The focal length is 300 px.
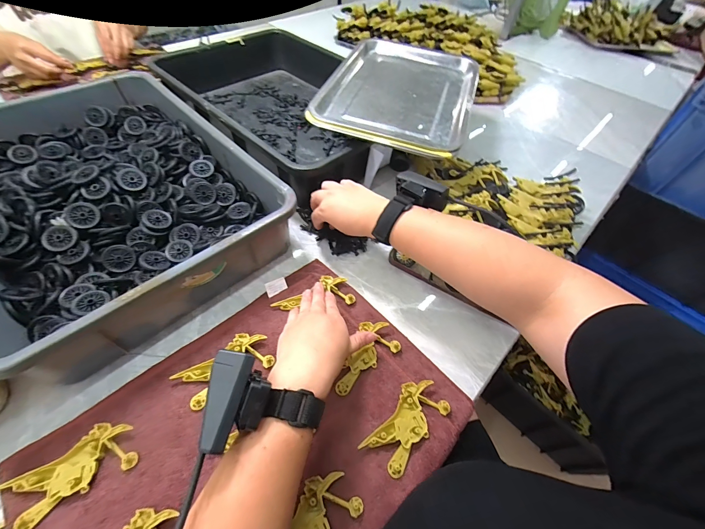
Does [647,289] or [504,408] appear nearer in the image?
[647,289]

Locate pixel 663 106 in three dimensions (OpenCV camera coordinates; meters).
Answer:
(0.936, -0.475, 0.908)

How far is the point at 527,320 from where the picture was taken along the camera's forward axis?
11.34 inches

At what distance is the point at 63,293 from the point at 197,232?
172 mm

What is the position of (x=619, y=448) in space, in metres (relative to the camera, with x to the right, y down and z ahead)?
(0.186, 0.128, 0.210)

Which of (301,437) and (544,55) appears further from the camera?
(544,55)

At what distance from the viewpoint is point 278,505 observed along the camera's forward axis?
21.1 centimetres

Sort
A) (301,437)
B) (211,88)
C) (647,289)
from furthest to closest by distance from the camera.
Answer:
(647,289)
(211,88)
(301,437)

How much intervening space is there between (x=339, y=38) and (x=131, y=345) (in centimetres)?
107.0

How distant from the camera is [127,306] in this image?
0.312 m

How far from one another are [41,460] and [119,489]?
0.279 ft

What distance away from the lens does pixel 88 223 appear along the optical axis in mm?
421

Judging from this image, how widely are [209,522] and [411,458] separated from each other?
7.91 inches

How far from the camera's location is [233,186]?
0.515 metres

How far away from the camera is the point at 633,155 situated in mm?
699

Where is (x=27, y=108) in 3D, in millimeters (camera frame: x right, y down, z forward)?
(-566, -272, 525)

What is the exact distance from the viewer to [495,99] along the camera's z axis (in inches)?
30.76

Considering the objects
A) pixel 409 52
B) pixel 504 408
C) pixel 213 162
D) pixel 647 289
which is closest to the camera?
pixel 213 162

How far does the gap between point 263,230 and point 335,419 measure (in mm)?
249

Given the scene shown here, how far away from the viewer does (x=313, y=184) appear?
513mm

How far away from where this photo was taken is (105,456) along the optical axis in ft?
0.986

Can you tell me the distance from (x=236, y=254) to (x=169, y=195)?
0.183 meters
